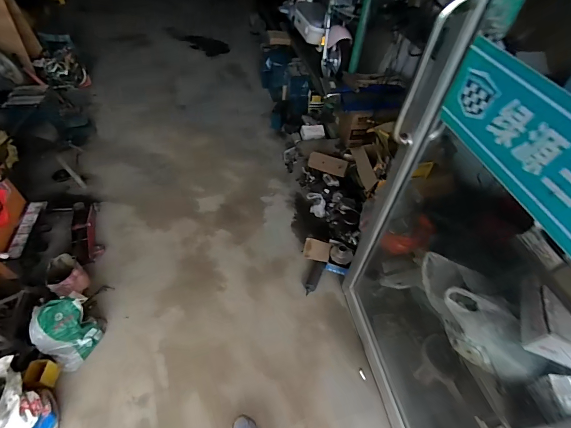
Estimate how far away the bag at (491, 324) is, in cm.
90.4
